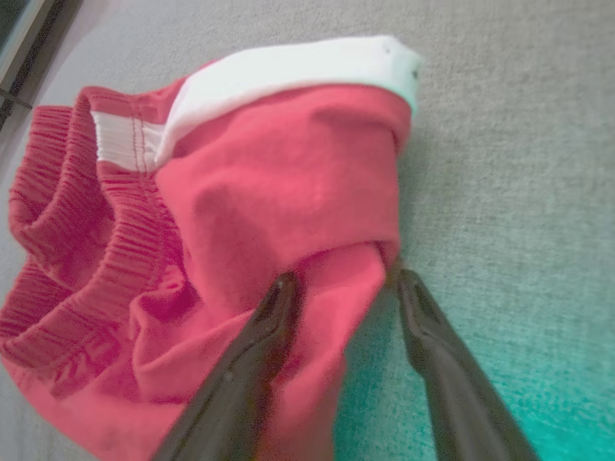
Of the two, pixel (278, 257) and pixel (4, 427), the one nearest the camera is pixel (278, 257).
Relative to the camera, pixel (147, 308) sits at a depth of 11.0 centimeters.
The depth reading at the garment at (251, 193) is 9.4 centimeters.
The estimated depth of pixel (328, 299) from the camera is 8.9 centimeters.
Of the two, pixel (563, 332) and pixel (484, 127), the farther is pixel (484, 127).
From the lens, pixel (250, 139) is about 9.5 centimeters away.
